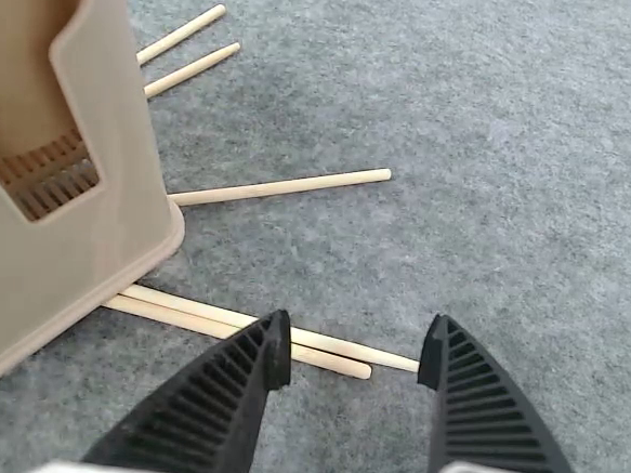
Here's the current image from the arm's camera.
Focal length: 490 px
The picture puts the spot at (99,469) at a depth of 3 inches.
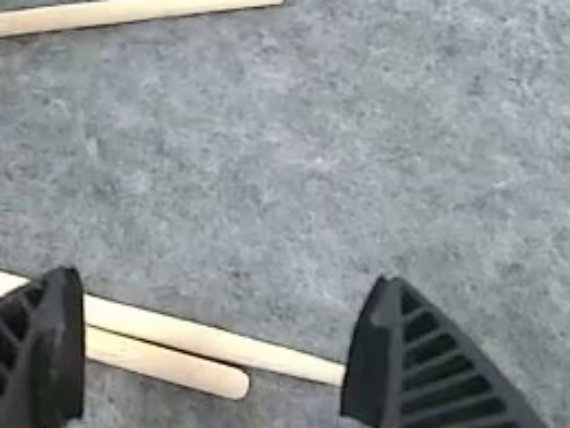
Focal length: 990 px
The picture puts the spot at (108,337) at a depth of 7 inches.
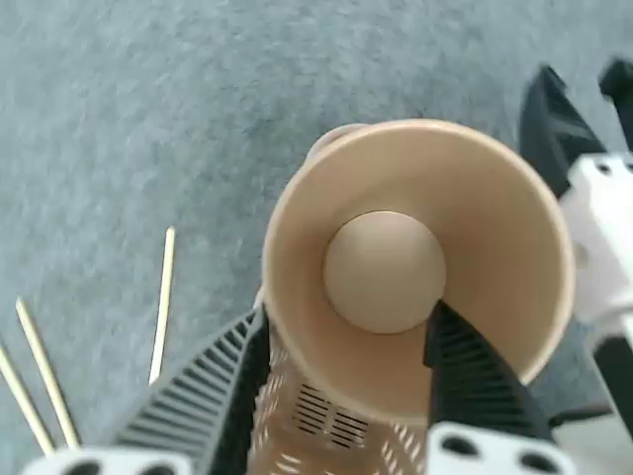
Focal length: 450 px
The picture puts the spot at (54,301) at a depth of 11 inches.
